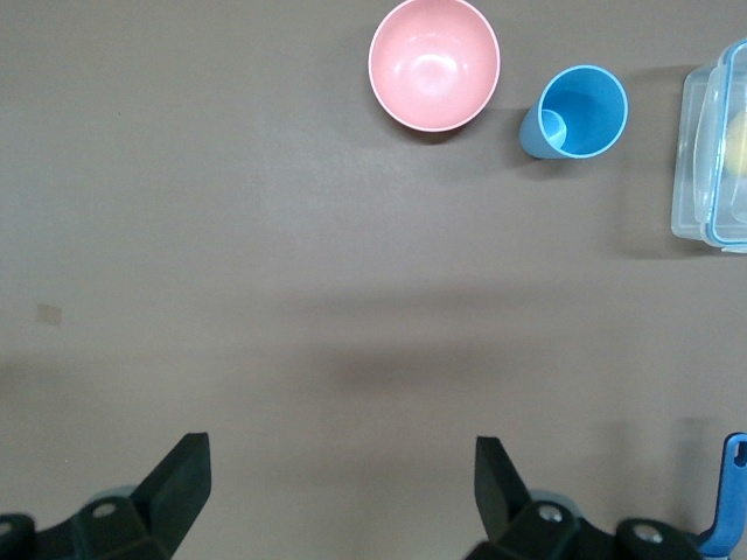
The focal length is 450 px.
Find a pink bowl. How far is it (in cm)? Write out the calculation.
Pixel: (434, 55)
Opposite edges: (369, 65), (498, 65)
Apparent span = 498 - 369 = 129 px
Actual span ~ 13.4 cm
Depth = focal length * actual span / apparent span = 450 * 13.4 / 129 = 46.7 cm
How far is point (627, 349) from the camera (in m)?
0.553
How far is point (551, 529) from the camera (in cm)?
9.9
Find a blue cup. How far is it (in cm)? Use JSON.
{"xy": [577, 119], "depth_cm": 49.1}
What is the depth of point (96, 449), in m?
0.577
